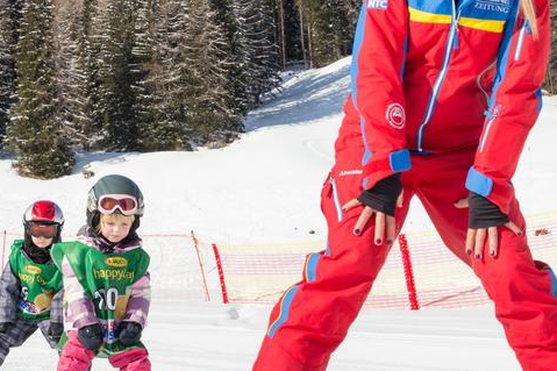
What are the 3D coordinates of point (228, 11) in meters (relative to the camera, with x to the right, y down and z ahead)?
(-3.19, -11.10, 57.05)

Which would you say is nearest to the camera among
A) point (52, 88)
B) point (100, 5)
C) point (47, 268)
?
point (47, 268)

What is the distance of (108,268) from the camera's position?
456 centimetres

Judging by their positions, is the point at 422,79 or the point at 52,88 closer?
the point at 422,79

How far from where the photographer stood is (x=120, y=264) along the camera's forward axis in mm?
4585

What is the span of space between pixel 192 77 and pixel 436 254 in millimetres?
32430

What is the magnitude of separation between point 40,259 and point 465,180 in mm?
4156

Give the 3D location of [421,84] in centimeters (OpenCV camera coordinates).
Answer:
(45, -32, 287)

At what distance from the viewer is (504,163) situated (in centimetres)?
268

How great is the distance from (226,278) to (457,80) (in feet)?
72.1

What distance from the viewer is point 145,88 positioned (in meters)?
51.3

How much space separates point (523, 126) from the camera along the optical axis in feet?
9.09

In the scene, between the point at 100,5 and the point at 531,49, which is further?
the point at 100,5

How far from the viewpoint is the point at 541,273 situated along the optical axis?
2767 mm

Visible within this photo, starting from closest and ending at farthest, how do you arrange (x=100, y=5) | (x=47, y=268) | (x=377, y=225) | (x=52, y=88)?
(x=377, y=225) → (x=47, y=268) → (x=52, y=88) → (x=100, y=5)

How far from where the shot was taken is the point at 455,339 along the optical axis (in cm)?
1009

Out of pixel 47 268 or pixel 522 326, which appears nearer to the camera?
pixel 522 326

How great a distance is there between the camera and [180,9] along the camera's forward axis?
53496 mm

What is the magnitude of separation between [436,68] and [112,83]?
161 feet

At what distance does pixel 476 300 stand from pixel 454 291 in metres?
1.89

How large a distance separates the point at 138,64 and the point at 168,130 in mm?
5037

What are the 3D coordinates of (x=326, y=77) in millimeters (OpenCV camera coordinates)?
(3789, -8640, 72043)

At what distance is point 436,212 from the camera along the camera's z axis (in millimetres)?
2952
